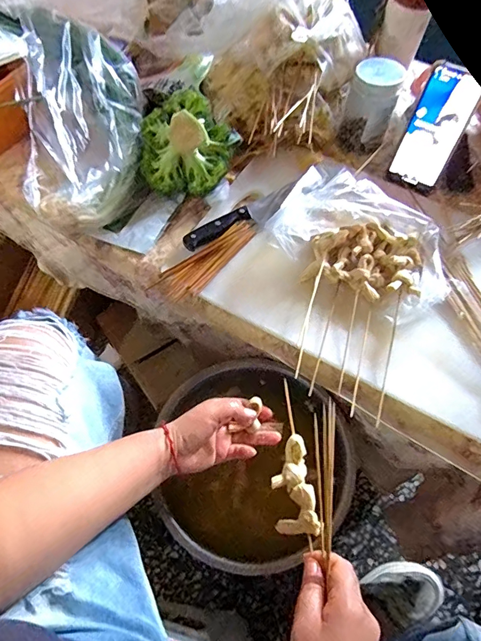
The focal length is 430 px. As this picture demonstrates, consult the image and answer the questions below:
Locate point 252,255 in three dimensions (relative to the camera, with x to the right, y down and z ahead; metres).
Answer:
(0.016, -0.088, 0.578)

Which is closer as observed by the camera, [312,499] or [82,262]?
[312,499]

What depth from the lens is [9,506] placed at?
0.34m

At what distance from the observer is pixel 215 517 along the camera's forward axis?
57.4 cm

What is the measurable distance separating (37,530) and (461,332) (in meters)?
0.50

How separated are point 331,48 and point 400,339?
0.45 m

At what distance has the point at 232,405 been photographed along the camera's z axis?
1.559 feet

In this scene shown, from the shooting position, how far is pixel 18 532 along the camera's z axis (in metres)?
0.34

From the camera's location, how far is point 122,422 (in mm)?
547

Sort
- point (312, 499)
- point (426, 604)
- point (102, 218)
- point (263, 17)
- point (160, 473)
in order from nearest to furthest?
1. point (312, 499)
2. point (160, 473)
3. point (102, 218)
4. point (263, 17)
5. point (426, 604)

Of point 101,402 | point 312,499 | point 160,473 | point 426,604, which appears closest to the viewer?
point 312,499

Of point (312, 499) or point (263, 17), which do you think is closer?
point (312, 499)

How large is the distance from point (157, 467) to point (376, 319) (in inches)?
12.17

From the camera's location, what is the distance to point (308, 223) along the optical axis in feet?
1.68

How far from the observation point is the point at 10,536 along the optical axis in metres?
0.33

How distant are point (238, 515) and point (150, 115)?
55.8 centimetres

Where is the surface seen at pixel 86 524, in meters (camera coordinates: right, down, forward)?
(-0.137, 0.181, 0.380)

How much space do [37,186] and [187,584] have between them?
69.4 cm

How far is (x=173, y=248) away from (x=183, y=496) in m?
0.34

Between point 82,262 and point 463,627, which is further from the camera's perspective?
point 82,262

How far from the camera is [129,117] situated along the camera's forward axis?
24.10 inches

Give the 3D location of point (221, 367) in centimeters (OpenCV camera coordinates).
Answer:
(-2.9, 7.0, 63.2)

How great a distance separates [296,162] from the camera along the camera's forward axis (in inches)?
26.21
